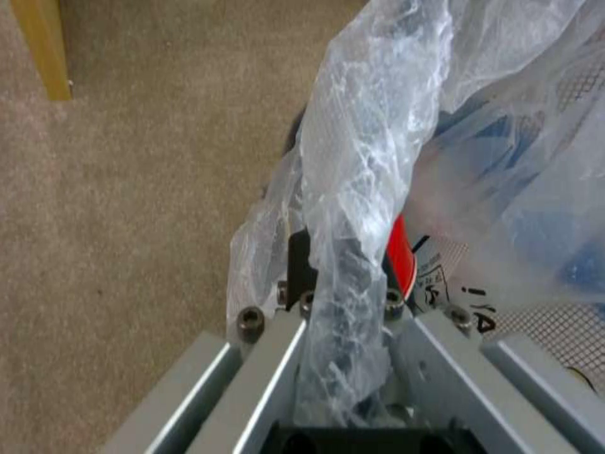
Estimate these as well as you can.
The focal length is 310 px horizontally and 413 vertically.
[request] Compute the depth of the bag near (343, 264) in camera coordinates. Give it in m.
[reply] approx. 0.097 meters
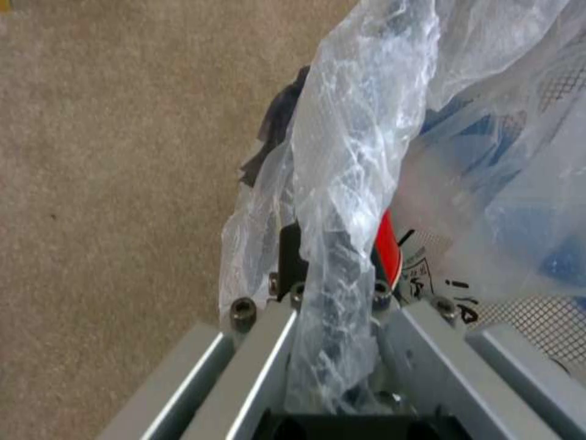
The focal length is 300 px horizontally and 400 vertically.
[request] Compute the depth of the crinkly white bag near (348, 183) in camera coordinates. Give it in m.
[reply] approx. 0.105 meters
